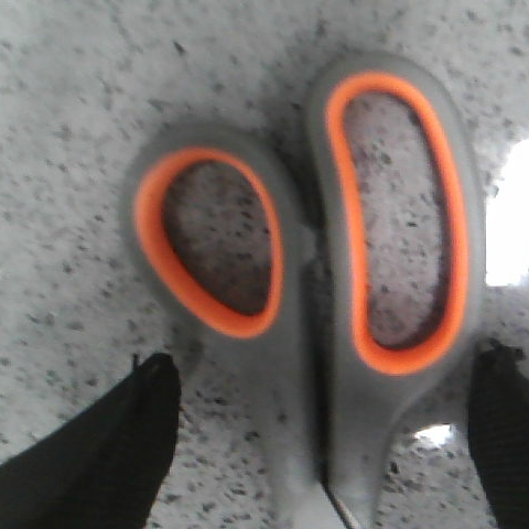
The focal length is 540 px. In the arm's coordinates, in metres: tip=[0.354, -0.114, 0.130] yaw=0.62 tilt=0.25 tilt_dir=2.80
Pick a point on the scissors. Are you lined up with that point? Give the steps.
Scissors: pixel (326, 408)
Spot straight below the gripper: (332, 381)
Offset right in the picture ≈ -0.001 m
Offset up in the picture ≈ -0.008 m
Picture right, in the arm's axes = (cos(yaw), sin(yaw)) = (cos(0.62), sin(0.62)) = (0.814, 0.581)
Picture up, in the arm's axes = (-sin(yaw), cos(yaw)) = (-0.581, 0.814)
Move = offset right * picture right + offset up * picture up = -0.001 * (0.814, 0.581) + (-0.008) * (-0.581, 0.814) = (0.004, -0.007) m
Target = tip + move = (0.354, -0.114) + (0.004, -0.007) = (0.358, -0.121) m
Length of the move = sqrt(0.004^2 + (-0.007)^2) = 0.008 m
Lined up (within 0.02 m)? 0.008 < 0.02, so yes
